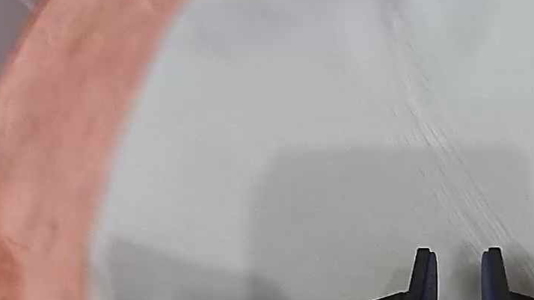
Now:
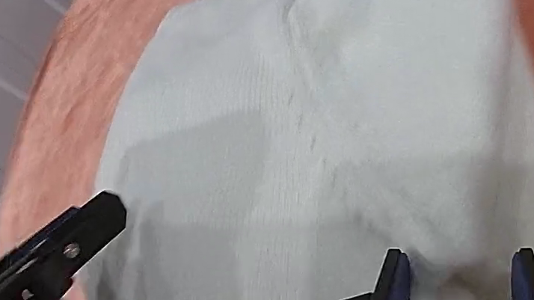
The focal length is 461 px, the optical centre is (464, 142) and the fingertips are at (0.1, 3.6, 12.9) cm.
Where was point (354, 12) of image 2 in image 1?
[470, 39]
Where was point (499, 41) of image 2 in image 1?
out of view
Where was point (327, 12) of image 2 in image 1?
[438, 30]
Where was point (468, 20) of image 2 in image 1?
out of view
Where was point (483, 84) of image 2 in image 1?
out of view
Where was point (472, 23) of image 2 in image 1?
out of view
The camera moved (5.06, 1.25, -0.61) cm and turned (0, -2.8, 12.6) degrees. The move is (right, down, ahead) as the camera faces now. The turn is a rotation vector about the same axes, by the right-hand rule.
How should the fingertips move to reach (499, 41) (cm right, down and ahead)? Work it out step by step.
Match in image 1: out of view, so can't triangulate
Estimated depth ≈ 16.4 cm
Right of the camera = (x - centre x) * depth / focal length = (499 - 464) * 16.4 / 461 = 1.2 cm
Down from the camera = (y - centre y) * depth / focal length = (41 - 142) * 16.4 / 461 = -3.6 cm
Offset = (right, down, depth) - fingertips = (1.2, -3.6, 16.4) - (0.1, 3.6, 12.9) = (1.1, -7.2, 3.5) cm
Would the fingertips close on that exact spot? no
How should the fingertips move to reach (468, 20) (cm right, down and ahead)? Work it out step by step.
Match in image 1: out of view, so can't triangulate
Estimated depth ≈ 16.9 cm
Right of the camera = (x - centre x) * depth / focal length = (468 - 464) * 16.9 / 461 = 0.1 cm
Down from the camera = (y - centre y) * depth / focal length = (20 - 142) * 16.9 / 461 = -4.5 cm
Offset = (right, down, depth) - fingertips = (0.1, -4.5, 16.9) - (0.1, 3.6, 12.9) = (0.0, -8.1, 4.0) cm
Would the fingertips close on that exact spot? no
